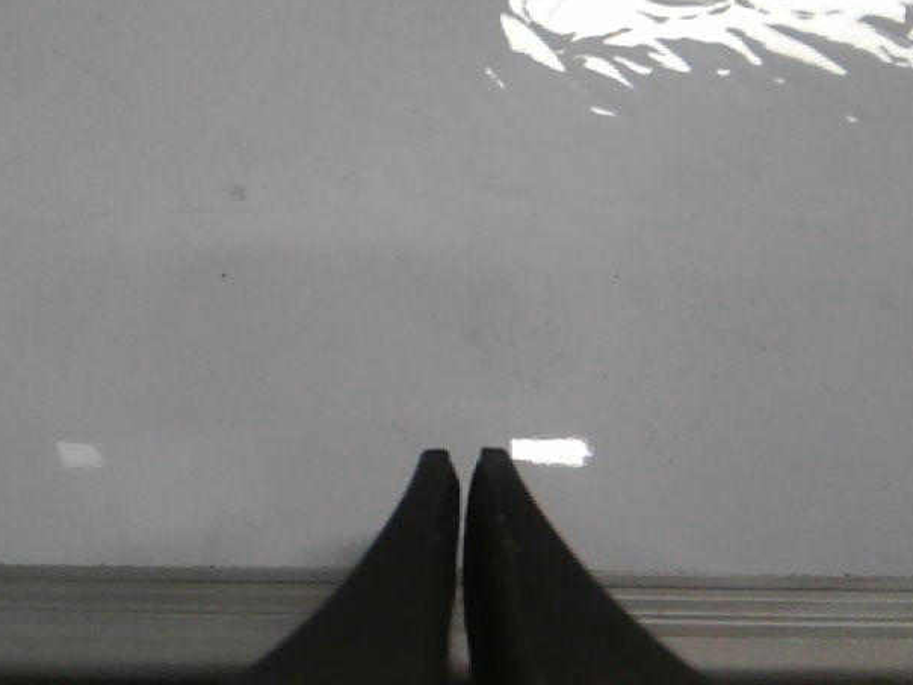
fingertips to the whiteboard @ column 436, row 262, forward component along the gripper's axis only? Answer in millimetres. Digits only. 53
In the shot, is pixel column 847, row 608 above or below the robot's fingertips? below
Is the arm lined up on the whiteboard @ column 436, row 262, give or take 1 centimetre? no
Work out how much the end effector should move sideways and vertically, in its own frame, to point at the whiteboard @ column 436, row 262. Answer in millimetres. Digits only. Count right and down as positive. -5, -22
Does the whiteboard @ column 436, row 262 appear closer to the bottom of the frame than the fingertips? no
